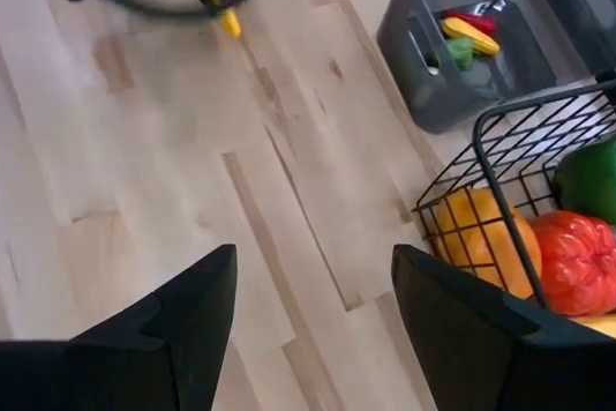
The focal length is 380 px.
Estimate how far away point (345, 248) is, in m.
0.308
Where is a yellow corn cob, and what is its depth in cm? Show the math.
Position in the image: (456, 28)
Endpoints: (442, 20), (497, 50)
Size in pixels = √((497 − 442)² + (50 − 20)²) = 63 px
Physical size ≈ 6.4 cm
Distance from the camera = focal length × physical size / size in pixels = 380 × 6.4 / 63 = 38.6 cm
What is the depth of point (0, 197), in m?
0.271
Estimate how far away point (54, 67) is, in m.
0.301
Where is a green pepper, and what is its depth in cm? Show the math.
Position in the image: (607, 174)
Endpoints: (607, 140), (607, 222)
Size in pixels = 222 − 140 = 82 px
Physical size ≈ 6.6 cm
Distance from the camera = focal length × physical size / size in pixels = 380 × 6.6 / 82 = 30.6 cm
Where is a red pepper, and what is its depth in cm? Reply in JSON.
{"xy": [483, 23], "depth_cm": 37.0}
